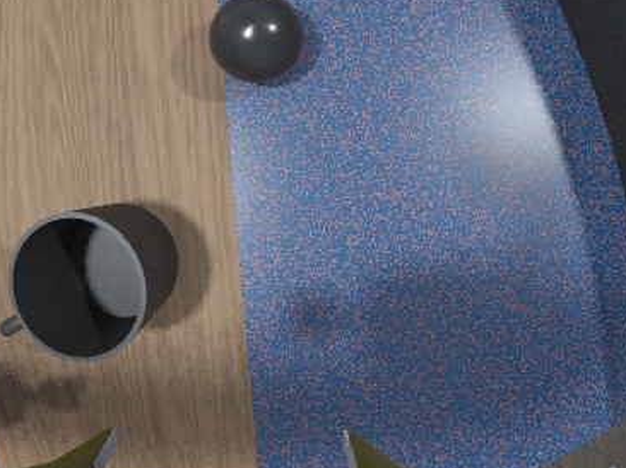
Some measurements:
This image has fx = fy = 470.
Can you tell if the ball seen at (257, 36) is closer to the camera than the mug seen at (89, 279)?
yes
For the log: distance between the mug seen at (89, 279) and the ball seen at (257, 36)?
About 19 cm, straight-line.
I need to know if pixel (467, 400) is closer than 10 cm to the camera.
no
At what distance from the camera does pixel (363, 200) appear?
It's about 31 cm away.
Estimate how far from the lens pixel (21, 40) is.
About 27 cm.
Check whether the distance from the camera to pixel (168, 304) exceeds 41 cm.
no
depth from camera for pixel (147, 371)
31 cm.
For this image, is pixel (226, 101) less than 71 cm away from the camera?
yes
